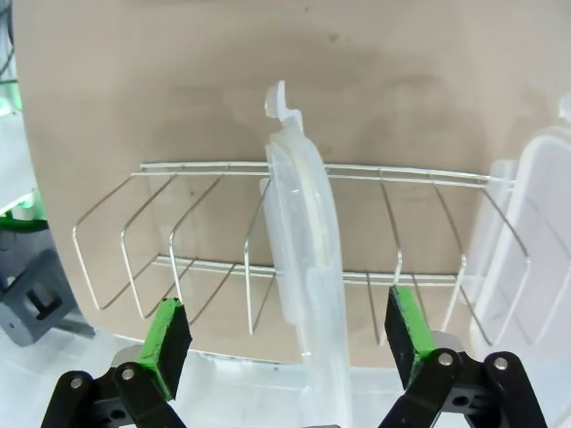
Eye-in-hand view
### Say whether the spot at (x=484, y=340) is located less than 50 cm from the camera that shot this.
yes

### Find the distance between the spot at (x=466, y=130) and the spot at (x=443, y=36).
6.8 cm

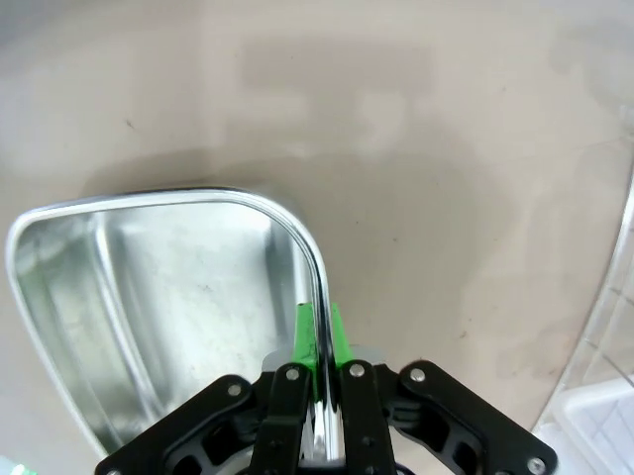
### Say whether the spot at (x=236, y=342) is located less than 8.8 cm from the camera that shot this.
no

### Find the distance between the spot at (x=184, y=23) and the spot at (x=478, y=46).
12.5 cm

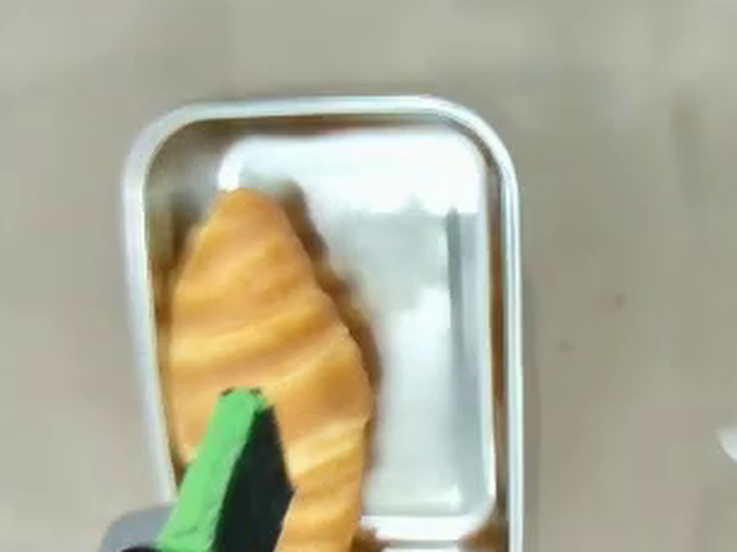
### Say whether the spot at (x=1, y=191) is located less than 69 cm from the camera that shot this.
yes

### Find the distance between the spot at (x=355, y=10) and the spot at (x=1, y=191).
17.3 cm

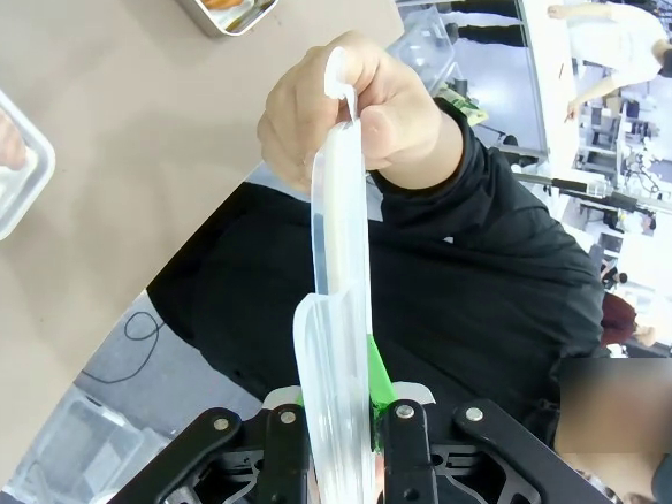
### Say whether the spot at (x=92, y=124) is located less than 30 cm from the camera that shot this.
no

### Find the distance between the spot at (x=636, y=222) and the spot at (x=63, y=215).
477.9 cm

